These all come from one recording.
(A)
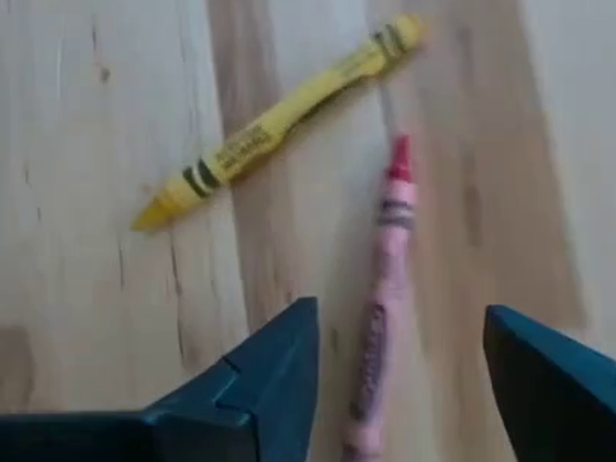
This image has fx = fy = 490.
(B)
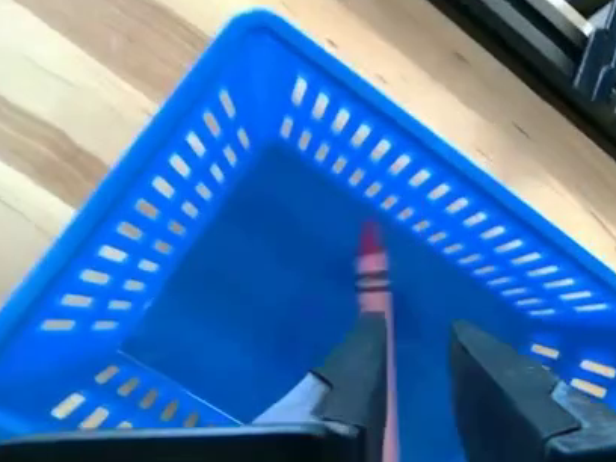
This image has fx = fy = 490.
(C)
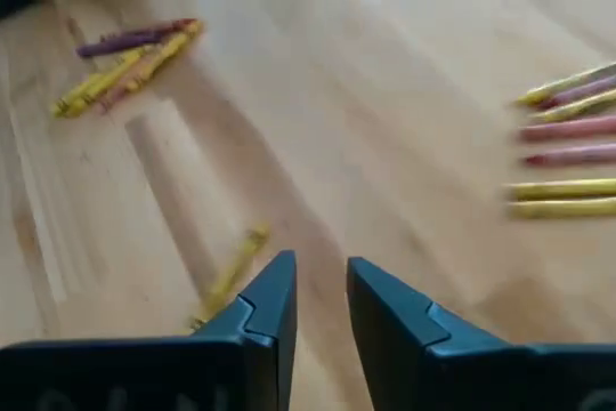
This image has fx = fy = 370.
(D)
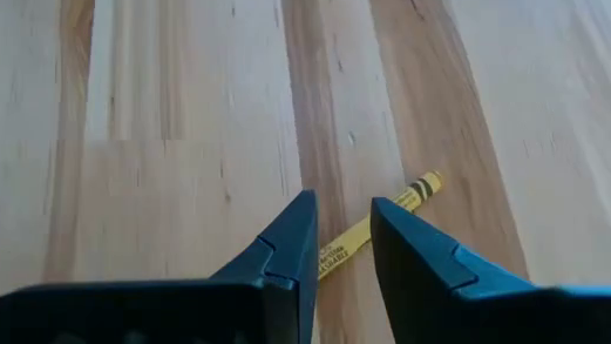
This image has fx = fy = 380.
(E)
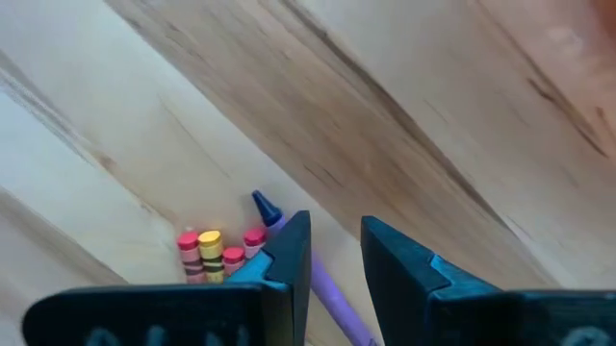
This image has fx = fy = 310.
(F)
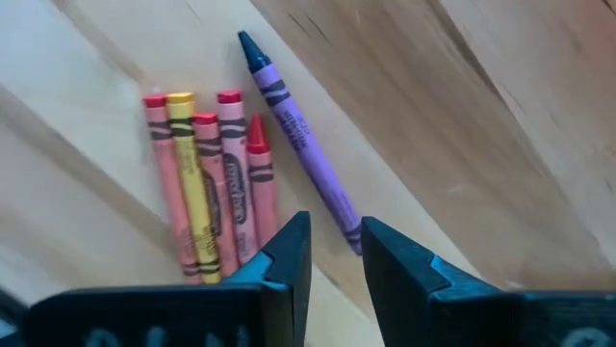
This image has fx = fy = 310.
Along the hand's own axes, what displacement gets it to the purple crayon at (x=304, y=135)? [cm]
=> 1.4 cm to the left; 3.0 cm up; 1.2 cm forward
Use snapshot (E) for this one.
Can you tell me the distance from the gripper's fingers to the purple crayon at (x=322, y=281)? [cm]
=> About 3.0 cm
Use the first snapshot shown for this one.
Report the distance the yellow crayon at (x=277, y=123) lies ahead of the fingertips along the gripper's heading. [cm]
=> About 3.5 cm
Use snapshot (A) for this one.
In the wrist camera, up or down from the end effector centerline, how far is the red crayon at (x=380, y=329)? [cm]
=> 1.0 cm down
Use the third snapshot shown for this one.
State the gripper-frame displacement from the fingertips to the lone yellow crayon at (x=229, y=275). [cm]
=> 5.1 cm to the left; 6.3 cm down; 10.1 cm forward
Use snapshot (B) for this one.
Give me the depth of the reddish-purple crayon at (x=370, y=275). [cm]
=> About 17.2 cm
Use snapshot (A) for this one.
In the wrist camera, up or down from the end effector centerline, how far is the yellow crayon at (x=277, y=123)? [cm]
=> 3.9 cm up
